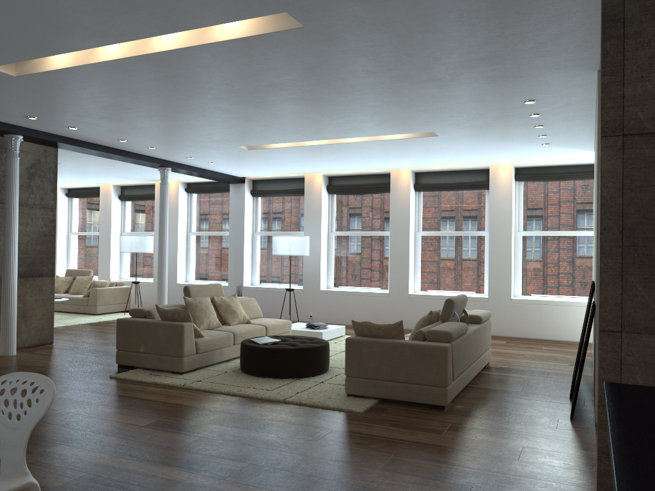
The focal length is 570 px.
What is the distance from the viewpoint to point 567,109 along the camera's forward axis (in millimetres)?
6086

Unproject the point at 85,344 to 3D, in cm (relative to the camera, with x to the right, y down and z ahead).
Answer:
(-356, 146, 835)

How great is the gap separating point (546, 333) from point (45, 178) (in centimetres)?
830

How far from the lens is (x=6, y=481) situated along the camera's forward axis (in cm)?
234

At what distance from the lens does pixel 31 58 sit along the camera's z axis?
4757 mm

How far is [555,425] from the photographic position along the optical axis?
15.5 ft

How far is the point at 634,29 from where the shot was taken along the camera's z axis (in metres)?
2.90

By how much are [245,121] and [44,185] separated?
11.2ft

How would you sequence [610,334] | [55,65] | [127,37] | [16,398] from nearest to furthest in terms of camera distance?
[16,398]
[610,334]
[127,37]
[55,65]

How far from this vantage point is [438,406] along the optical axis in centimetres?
514

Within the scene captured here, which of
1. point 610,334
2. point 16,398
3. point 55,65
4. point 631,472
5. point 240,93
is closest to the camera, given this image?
point 631,472

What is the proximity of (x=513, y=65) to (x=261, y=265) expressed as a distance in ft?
27.7

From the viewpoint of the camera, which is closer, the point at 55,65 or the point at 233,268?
the point at 55,65

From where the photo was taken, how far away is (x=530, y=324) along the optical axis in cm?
972

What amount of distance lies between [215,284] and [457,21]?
5.36 meters

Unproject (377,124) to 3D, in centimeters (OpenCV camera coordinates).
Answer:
(62, -148, 698)

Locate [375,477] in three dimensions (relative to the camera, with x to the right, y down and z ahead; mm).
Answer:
(298, 1456, 3552)

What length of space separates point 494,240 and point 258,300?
502 cm

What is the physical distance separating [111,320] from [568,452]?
30.9 ft

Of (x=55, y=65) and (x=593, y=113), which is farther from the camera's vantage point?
(x=593, y=113)

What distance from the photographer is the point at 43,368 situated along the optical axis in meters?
6.65

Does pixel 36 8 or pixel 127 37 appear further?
pixel 127 37

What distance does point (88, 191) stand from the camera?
1455 centimetres
